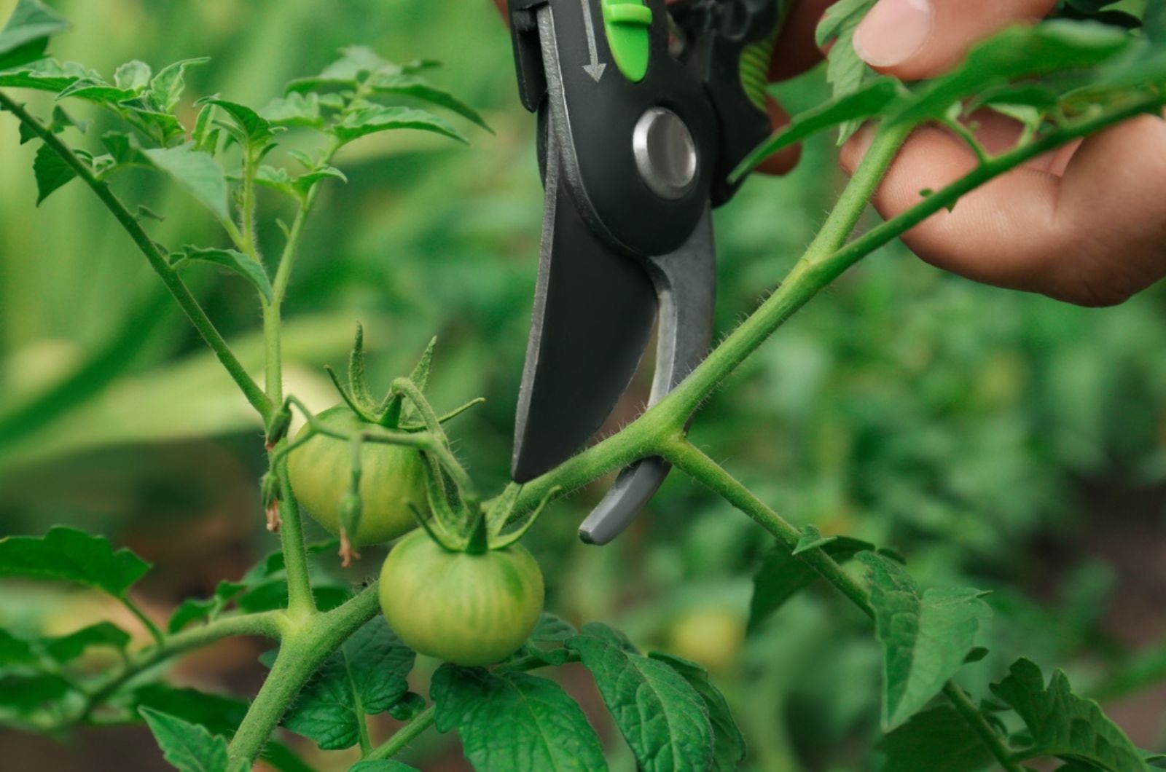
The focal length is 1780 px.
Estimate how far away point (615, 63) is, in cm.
31.9
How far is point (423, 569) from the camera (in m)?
0.27
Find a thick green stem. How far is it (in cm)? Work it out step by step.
Pixel: (763, 516)
Edges: (672, 443), (872, 611)
Span in pixels = sqrt((872 - 672)^2 + (611 - 443)^2) = 261 px
Physical span: about 4.2 cm
Depth = focal length * physical span / span in pixels = 1780 * 4.2 / 261 = 28.6 cm
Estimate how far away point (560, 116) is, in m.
0.31
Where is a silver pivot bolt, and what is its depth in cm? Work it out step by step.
Pixel: (664, 153)
Edges: (652, 108), (676, 199)
Span in pixels = sqrt((676 - 652)^2 + (199 - 108)^2) = 94 px
Physical span: about 1.7 cm
Depth = focal length * physical span / span in pixels = 1780 * 1.7 / 94 = 32.2 cm
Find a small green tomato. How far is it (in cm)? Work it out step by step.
Pixel: (460, 599)
Edges: (380, 585), (541, 612)
Span in pixels = sqrt((541 - 380)^2 + (612 - 585)^2) = 163 px
Physical span: about 2.5 cm
Depth = focal length * physical span / span in pixels = 1780 * 2.5 / 163 = 27.3 cm
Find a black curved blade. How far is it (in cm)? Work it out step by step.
Pixel: (576, 337)
Edges: (553, 153), (555, 465)
Span in pixels = sqrt((555 - 553)^2 + (465 - 153)^2) = 312 px
Physical span: about 5.4 cm
Depth = focal length * physical span / span in pixels = 1780 * 5.4 / 312 = 30.8 cm
